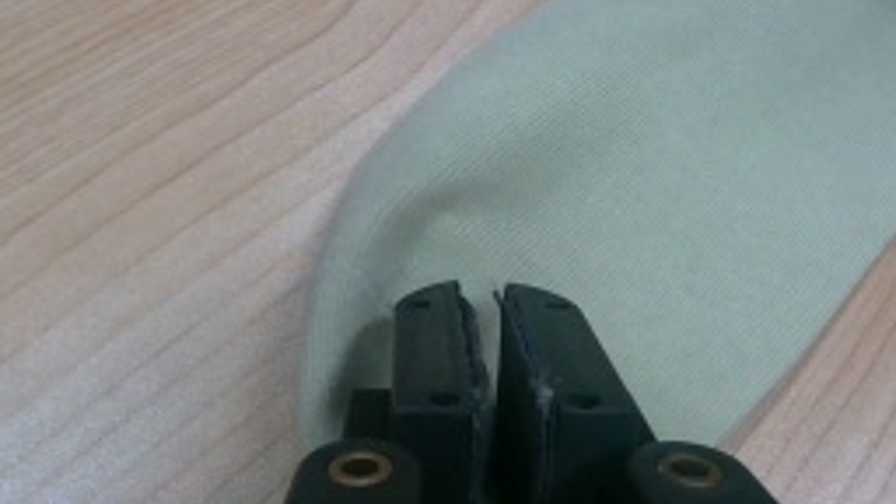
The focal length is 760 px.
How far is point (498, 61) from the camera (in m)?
0.121
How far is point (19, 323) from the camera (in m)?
0.113
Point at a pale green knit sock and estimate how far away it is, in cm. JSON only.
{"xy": [673, 159], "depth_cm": 11.6}
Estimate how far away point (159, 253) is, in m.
0.119
